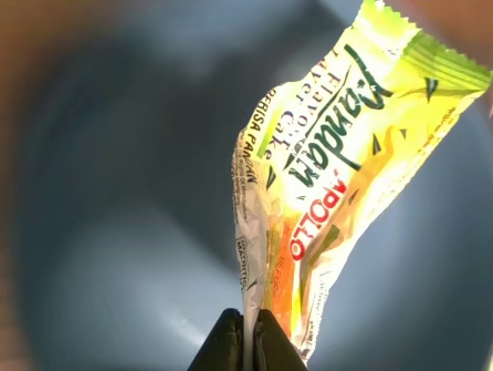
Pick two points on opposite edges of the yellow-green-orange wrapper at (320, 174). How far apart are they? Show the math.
True size ≈ 8.8 cm
Opposite edges: (243, 292), (418, 28)
Size in pixels = √((418 - 243)² + (292 - 28)²) = 317 px
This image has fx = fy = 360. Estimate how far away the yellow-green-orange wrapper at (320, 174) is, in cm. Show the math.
Distance = focal length · true size / size in pixels = 360 · 8.8 / 317 = 10.0 cm
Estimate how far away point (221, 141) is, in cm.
17.8
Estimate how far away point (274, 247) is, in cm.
10.1
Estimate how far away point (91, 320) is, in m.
0.153
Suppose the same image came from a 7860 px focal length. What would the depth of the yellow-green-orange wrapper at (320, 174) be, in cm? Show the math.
Distance = focal length · true size / size in pixels = 7860 · 8.8 / 317 = 218.2 cm
